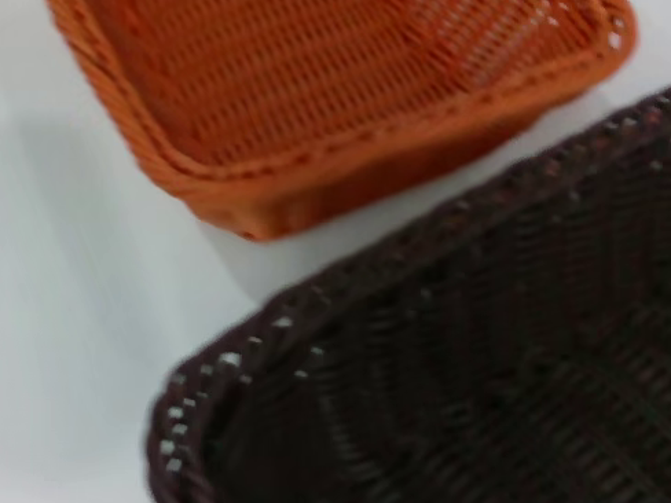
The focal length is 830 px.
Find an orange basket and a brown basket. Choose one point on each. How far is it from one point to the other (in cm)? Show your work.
Orange basket: at (314, 22), depth ≈ 42.6 cm
Brown basket: at (465, 379), depth ≈ 30.7 cm
Offset in the image plane ≈ 16.4 cm
Depth offset = 42.6 - 30.7 = 11.9 cm
Total distance = √(offset in the image plane² + depth offset²) = √(16.4² + 11.9²) = 20.3 cm
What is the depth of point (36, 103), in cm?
42.2
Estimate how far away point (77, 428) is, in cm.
32.7
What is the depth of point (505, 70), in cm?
37.1
